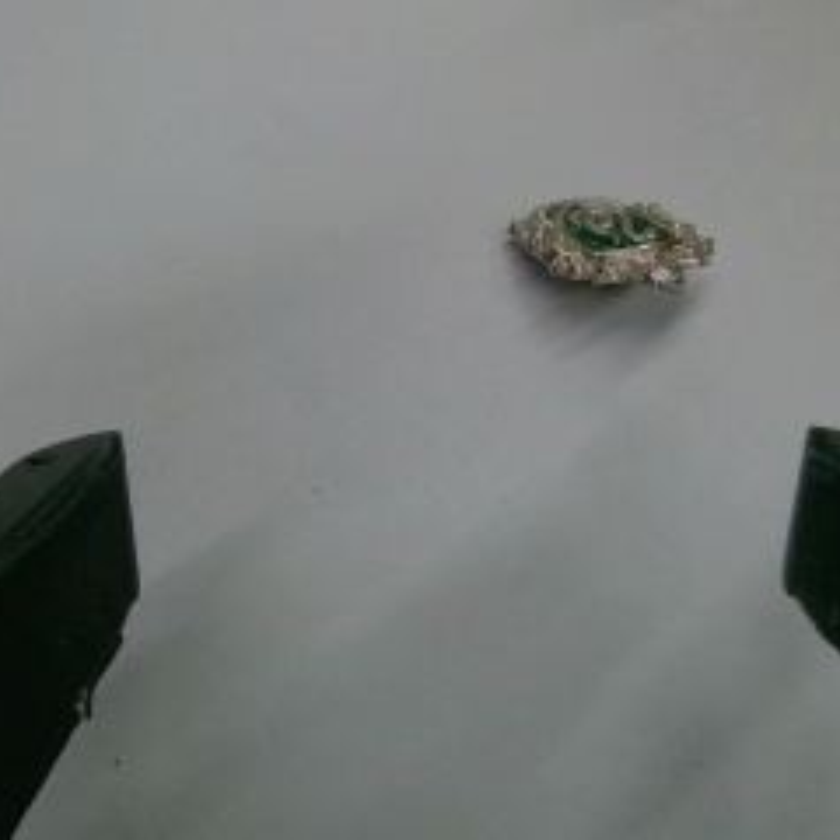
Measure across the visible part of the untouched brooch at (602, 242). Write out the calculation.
Physical size ~ 3.8 cm
Edge pixels: (511, 232), (713, 254)
Apparent size = sqrt((713 - 511)**2 + (254 - 232)**2) = 203 px
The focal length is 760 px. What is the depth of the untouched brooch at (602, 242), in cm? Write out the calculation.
Distance from the camera = focal length * physical size / apparent size = 760 * 3.8 / 203 = 14.2 cm
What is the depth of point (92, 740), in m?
0.103
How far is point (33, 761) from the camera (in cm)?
6.8
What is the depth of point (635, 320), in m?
0.147
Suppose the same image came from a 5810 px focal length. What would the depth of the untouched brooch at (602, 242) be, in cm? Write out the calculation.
Distance from the camera = focal length * physical size / apparent size = 5810 * 3.8 / 203 = 108.8 cm
